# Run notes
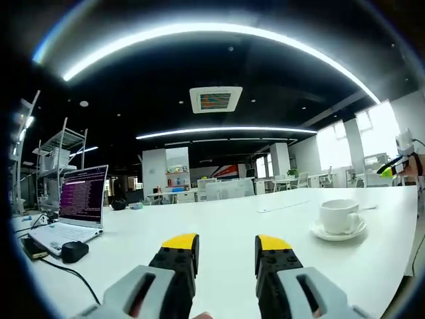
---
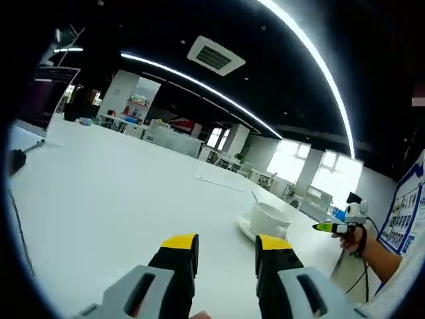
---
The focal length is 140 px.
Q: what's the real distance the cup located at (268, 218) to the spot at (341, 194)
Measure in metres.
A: 4.73
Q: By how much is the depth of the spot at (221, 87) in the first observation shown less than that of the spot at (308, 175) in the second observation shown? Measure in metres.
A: 2.33
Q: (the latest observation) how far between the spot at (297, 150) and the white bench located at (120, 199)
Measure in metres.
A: 5.85
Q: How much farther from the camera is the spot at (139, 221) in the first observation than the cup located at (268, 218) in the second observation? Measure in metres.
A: 0.26
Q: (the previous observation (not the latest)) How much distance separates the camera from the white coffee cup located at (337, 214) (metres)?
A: 0.19
